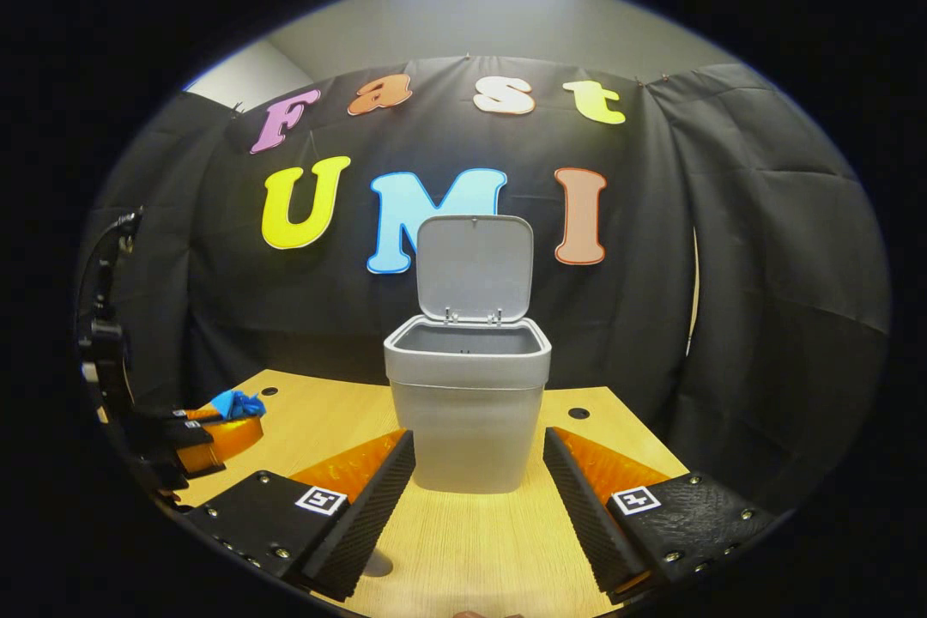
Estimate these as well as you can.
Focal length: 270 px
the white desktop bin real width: 17.8 cm
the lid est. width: 18.4 cm
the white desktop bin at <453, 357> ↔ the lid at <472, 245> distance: 22.1 cm
